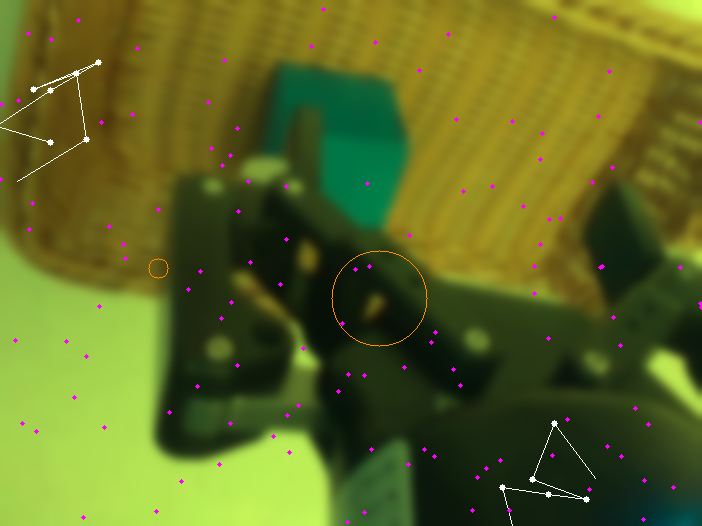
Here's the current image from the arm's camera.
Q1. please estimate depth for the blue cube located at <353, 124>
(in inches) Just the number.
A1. 13.3

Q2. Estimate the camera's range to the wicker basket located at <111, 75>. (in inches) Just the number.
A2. 14.1

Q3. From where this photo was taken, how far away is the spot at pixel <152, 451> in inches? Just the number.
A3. 21.6

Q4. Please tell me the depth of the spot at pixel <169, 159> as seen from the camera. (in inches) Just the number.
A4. 15.4

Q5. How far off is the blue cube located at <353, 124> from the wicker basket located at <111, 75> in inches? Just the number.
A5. 4.1

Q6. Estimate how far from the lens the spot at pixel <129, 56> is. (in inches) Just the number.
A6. 14.0

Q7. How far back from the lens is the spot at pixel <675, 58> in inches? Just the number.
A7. 12.9

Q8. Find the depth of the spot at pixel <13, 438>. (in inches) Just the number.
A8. 20.7

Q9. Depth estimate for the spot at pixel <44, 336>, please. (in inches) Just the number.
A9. 18.6

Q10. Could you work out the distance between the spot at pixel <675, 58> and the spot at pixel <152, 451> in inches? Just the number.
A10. 15.2

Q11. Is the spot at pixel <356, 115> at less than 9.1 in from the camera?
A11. nope

